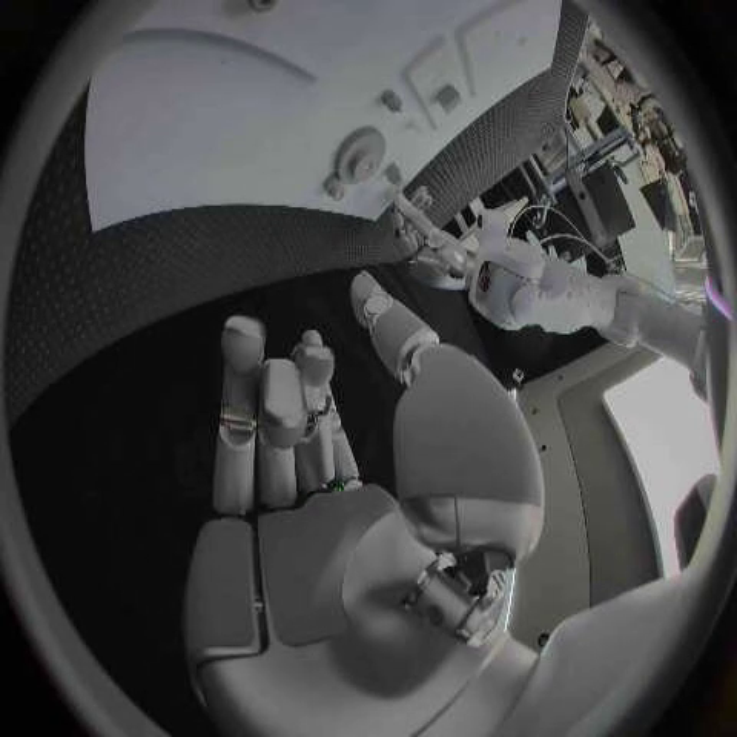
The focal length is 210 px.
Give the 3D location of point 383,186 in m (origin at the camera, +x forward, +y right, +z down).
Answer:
(0.267, 0.030, -0.219)

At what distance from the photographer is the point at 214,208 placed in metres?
0.136

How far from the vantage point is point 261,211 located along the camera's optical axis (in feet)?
0.593

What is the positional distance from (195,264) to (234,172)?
0.323ft

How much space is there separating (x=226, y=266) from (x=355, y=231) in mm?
232

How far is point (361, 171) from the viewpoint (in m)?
0.185

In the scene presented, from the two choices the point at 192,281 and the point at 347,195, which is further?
the point at 347,195

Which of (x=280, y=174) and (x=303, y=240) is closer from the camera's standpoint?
(x=280, y=174)

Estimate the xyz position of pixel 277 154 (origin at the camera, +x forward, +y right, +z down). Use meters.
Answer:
(0.132, -0.074, -0.147)

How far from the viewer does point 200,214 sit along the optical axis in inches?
5.10

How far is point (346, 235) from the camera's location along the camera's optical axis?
13.62 inches

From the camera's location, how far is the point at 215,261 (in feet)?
0.622

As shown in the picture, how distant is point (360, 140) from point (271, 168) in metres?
0.088

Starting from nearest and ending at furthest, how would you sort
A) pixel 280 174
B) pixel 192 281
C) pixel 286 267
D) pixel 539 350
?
pixel 280 174 → pixel 192 281 → pixel 286 267 → pixel 539 350

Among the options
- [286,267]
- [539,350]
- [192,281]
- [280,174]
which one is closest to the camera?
[280,174]

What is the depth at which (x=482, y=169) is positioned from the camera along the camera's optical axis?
0.363 metres

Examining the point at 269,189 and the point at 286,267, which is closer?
the point at 269,189

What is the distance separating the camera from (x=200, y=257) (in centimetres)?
16.7

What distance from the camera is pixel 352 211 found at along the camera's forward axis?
0.933 feet

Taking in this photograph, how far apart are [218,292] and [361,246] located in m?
0.305

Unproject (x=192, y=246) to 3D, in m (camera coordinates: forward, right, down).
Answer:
(0.149, -0.168, -0.096)

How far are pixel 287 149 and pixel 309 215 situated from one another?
0.342ft

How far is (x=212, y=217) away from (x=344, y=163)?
0.450 feet
